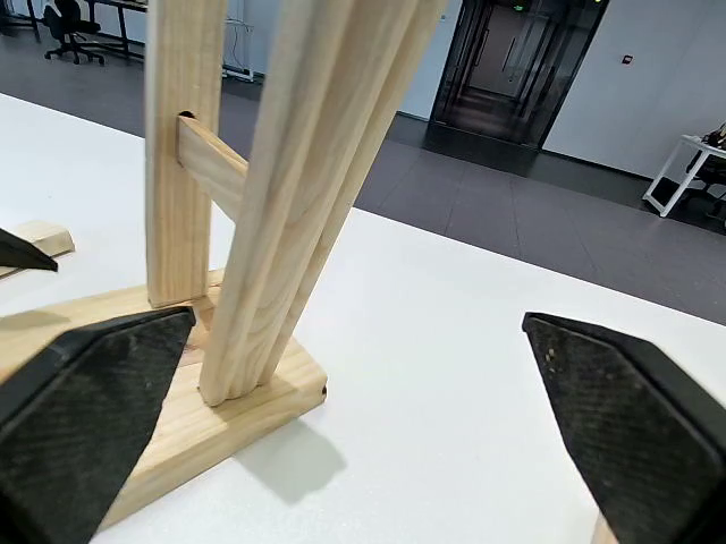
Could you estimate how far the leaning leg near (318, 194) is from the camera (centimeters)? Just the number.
12.1

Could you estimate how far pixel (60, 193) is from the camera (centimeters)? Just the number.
36.4

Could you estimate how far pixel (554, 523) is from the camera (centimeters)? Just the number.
19.1

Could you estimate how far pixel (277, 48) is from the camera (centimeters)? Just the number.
9.2

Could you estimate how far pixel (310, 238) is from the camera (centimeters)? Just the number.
13.5

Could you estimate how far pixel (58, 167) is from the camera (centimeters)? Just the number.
40.9

